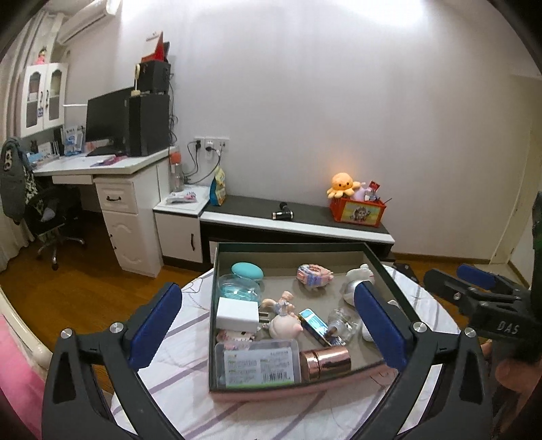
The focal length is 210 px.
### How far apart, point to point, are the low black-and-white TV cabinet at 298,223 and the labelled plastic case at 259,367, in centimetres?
approx 100.8 centimetres

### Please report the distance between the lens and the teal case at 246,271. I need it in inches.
Depth: 12.3 inches.

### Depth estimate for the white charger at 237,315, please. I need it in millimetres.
About 218 millimetres.

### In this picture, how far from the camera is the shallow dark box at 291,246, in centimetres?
I'd estimate 34.8 centimetres.

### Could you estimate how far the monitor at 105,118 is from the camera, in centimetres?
It's roughly 101.9 centimetres from the lens.

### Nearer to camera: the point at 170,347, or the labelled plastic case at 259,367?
I'd say the labelled plastic case at 259,367.

